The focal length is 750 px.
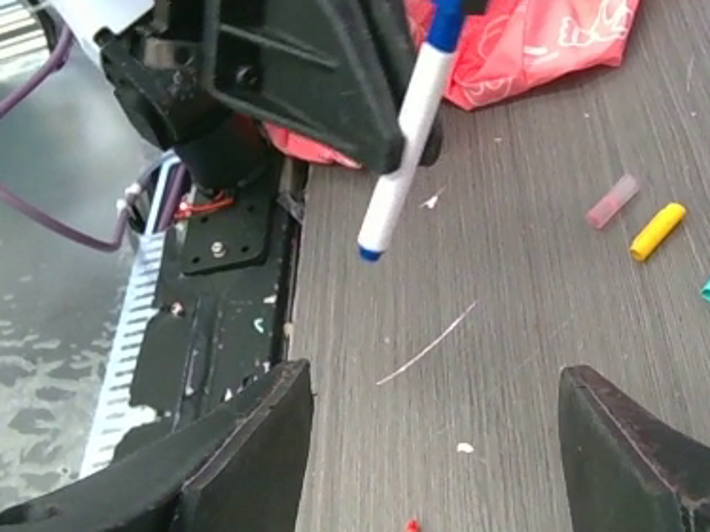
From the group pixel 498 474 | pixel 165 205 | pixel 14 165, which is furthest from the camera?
pixel 14 165

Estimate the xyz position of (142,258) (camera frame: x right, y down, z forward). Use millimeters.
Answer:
(-162, -5, 599)

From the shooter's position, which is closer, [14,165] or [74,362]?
[74,362]

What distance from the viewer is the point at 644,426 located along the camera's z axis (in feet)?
0.330

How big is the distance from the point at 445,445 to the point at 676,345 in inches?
5.49

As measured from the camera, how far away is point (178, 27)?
25.9cm

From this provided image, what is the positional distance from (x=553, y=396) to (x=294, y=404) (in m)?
0.297

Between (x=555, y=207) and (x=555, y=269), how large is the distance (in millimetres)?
51

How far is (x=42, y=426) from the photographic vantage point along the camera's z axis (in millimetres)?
531

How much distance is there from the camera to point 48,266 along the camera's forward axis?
64.0 cm

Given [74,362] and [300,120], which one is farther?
[74,362]

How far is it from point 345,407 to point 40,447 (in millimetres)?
218

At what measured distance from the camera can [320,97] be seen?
0.238 metres

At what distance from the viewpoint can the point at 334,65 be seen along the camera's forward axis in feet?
0.749

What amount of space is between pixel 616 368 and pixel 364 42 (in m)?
0.255

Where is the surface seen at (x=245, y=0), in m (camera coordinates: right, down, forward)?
(-0.035, -0.085, 0.247)

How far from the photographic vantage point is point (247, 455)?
0.336ft

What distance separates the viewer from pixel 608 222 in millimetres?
456

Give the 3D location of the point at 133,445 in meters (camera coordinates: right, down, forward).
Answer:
(-0.140, 0.115, 0.489)

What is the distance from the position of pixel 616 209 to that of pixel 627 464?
1.286 feet

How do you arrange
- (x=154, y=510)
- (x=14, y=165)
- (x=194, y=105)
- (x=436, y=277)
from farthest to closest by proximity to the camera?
1. (x=14, y=165)
2. (x=194, y=105)
3. (x=436, y=277)
4. (x=154, y=510)

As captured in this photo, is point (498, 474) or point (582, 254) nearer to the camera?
point (498, 474)

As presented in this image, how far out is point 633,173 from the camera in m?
0.473
